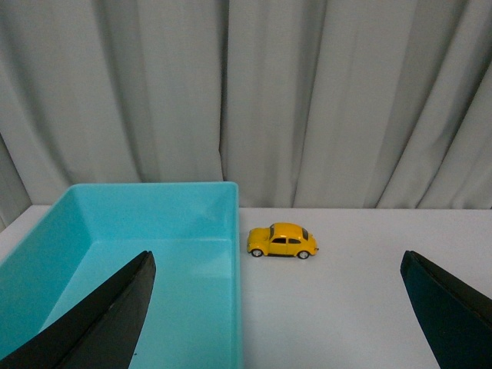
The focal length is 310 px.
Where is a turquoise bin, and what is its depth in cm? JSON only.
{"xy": [100, 226], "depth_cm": 47.2}
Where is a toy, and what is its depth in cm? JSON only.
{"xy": [286, 238], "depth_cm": 44.3}
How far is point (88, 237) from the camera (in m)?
0.47
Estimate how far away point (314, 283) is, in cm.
41.8
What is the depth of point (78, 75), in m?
0.43
